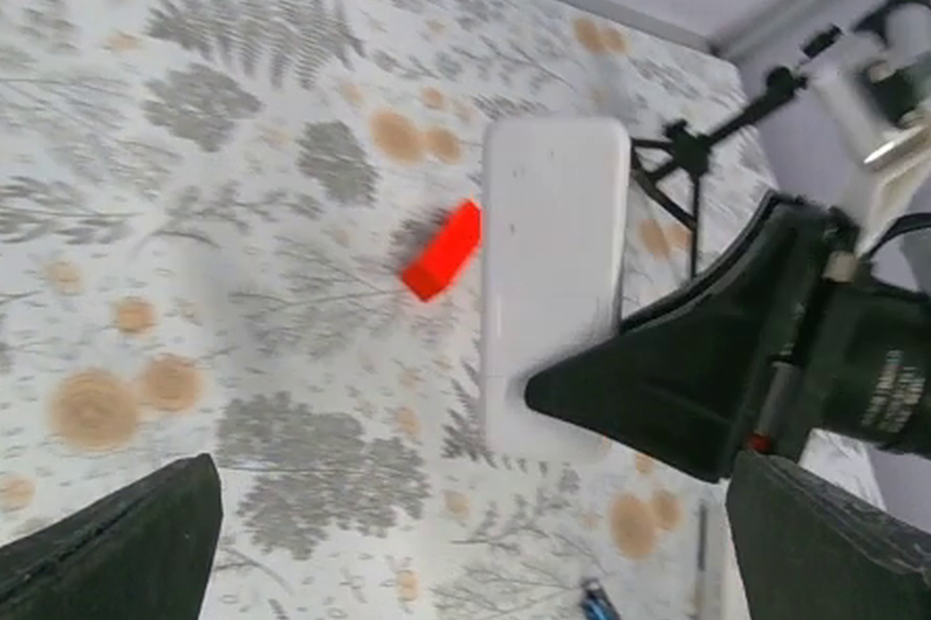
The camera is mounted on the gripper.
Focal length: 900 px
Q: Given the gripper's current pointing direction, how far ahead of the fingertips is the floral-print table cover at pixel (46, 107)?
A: ~31.3cm
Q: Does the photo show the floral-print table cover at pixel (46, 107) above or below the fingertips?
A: Above
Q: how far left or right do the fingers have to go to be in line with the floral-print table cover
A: Left 22.7cm
